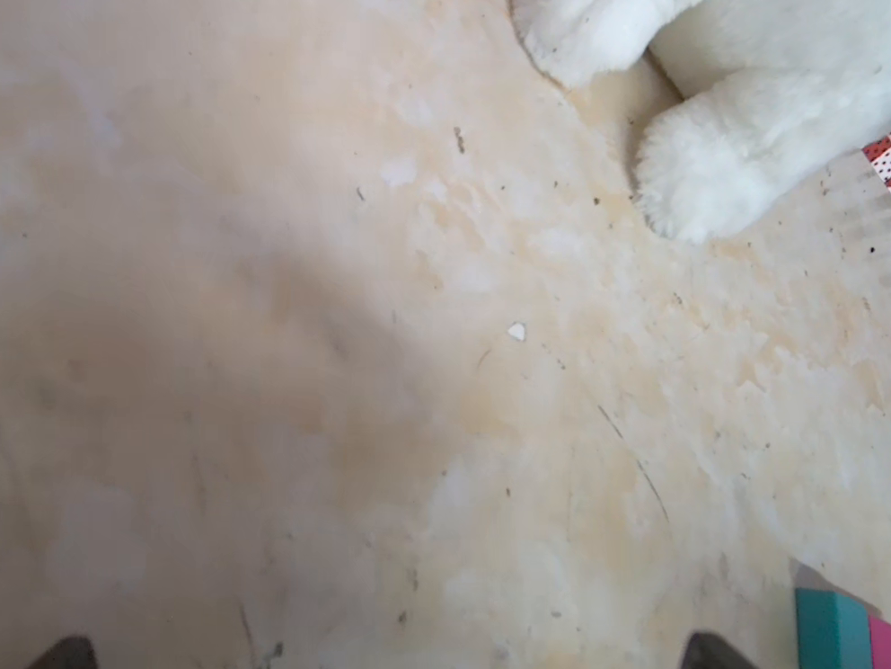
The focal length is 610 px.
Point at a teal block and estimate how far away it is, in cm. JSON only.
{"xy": [833, 632], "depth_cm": 23.4}
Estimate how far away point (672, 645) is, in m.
0.20
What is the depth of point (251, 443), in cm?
12.8
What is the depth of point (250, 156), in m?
0.14
